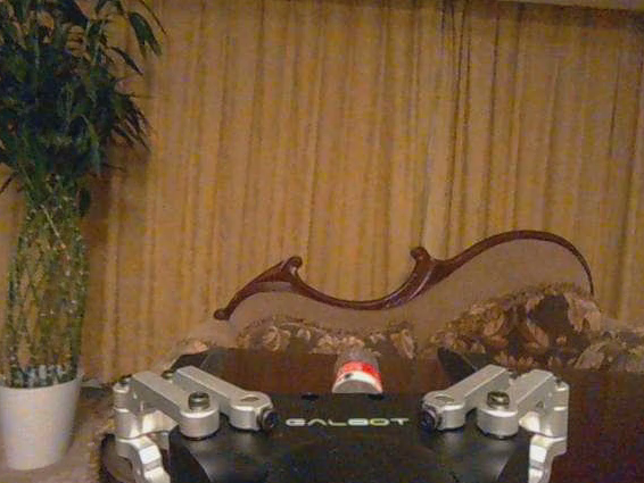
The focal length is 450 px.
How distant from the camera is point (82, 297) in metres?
1.869

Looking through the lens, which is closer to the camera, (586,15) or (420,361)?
(420,361)

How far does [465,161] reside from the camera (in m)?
2.504

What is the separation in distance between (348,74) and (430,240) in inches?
39.92

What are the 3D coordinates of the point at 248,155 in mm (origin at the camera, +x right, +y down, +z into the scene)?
(-402, -471, 2442)

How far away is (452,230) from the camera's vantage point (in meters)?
2.502

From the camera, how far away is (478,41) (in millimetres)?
2504

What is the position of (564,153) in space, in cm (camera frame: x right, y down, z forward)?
(136.4, -49.2, 254.3)

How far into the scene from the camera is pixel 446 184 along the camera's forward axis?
2.496m

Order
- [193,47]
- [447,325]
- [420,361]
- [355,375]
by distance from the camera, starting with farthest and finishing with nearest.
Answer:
[193,47], [447,325], [420,361], [355,375]

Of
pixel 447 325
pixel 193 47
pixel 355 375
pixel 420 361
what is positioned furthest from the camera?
pixel 193 47

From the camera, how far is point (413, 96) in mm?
2476

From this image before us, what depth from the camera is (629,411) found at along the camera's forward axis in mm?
643

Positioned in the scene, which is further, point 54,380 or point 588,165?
point 588,165

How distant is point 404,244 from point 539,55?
4.270 feet

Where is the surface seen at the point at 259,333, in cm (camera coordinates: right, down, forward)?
(-23.7, 35.1, 168.9)

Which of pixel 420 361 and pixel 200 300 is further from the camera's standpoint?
pixel 200 300

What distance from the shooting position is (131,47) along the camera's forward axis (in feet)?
7.795

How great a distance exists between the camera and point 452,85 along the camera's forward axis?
2497 mm

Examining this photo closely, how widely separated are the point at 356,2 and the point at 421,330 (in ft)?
5.867

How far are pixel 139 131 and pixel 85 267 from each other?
2.383 ft

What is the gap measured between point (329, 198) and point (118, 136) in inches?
46.43

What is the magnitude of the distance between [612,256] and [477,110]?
114.6 centimetres
